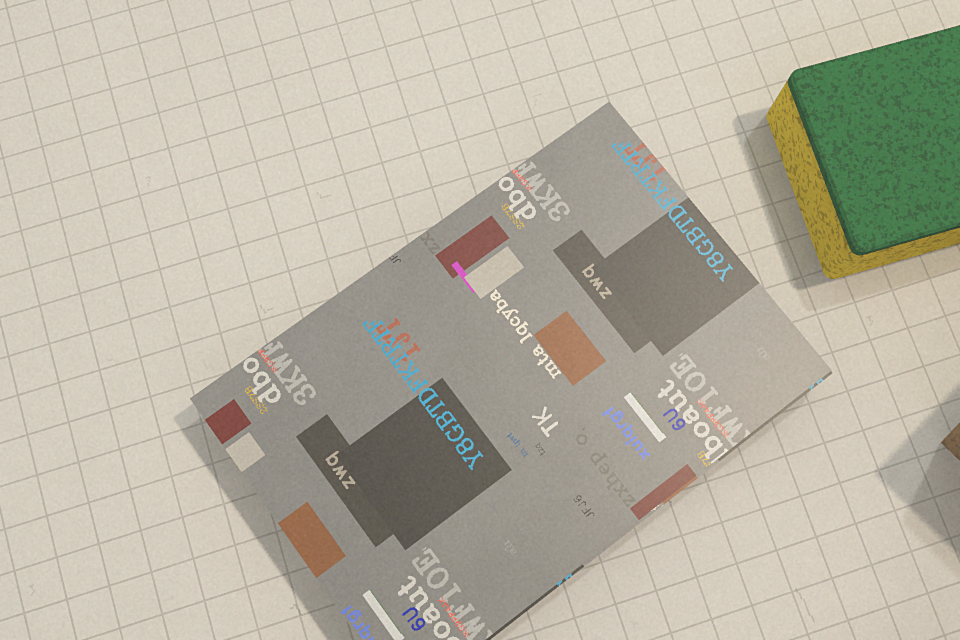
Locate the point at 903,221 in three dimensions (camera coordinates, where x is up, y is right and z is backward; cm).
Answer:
(3.3, 14.3, -40.6)

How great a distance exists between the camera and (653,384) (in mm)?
406

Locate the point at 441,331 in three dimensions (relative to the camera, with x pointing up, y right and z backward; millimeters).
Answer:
(-4, -13, -409)

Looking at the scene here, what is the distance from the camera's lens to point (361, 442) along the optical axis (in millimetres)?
400

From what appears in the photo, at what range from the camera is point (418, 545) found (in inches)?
15.46

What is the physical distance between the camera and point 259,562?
16.29 inches

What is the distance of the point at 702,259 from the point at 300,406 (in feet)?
0.48

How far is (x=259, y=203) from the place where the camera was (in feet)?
1.46

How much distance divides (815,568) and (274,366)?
0.650 feet

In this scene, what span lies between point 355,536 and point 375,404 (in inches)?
1.73

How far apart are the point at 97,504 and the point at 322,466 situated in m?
0.08

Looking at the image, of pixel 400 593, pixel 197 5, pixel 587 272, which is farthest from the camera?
pixel 197 5

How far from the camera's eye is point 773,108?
0.44 metres

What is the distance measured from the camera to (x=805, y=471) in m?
0.42

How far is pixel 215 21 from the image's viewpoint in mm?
460

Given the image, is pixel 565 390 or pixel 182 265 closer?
pixel 565 390

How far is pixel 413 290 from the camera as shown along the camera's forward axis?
0.41m

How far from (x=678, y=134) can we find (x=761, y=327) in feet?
0.28

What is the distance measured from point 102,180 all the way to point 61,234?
0.081 ft

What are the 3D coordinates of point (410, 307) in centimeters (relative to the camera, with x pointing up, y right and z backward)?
(0.4, -2.4, -41.1)

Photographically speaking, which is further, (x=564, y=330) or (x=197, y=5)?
(x=197, y=5)

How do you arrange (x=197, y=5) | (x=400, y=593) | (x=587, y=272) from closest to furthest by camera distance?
(x=400, y=593) < (x=587, y=272) < (x=197, y=5)
